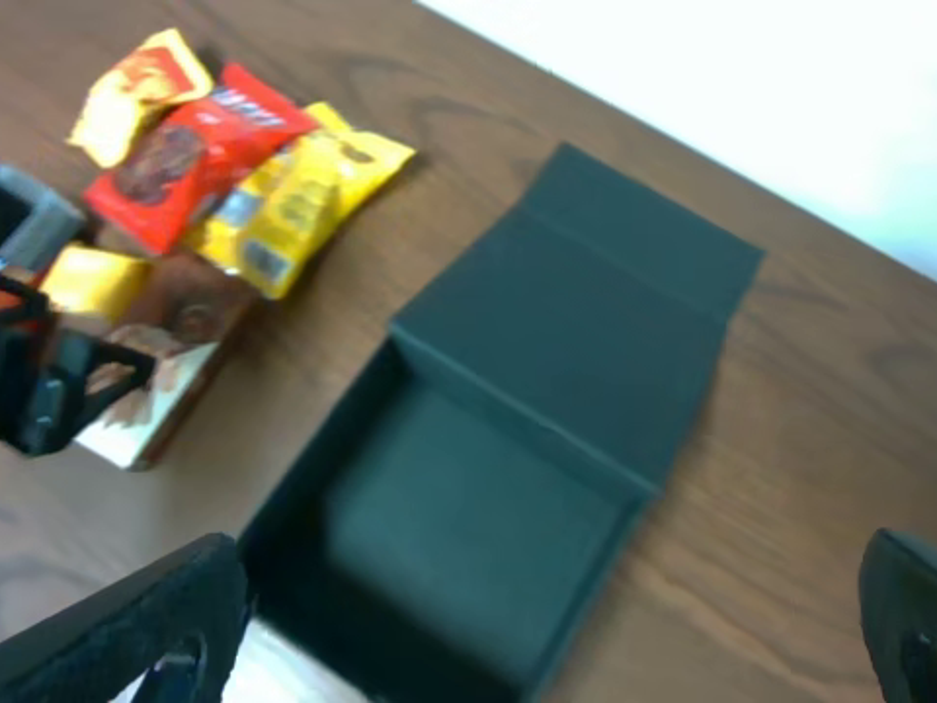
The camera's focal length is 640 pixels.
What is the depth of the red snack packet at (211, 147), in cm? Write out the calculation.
Actual span ≈ 16.7 cm
Edge pixels: (121, 226), (276, 92)
Span in the image = √((276 - 121)² + (226 - 92)²) = 205 px
Distance = focal length × actual span / span in the image = 640 × 16.7 / 205 = 52.1 cm
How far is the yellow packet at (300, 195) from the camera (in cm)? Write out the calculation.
Actual span ≈ 15.5 cm
Edge pixels: (233, 272), (359, 131)
Span in the image = √((359 - 233)² + (272 - 131)²) = 189 px
Distance = focal length × actual span / span in the image = 640 × 15.5 / 189 = 52.5 cm
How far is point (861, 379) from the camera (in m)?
0.51
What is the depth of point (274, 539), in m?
0.41
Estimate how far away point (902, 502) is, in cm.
47.4
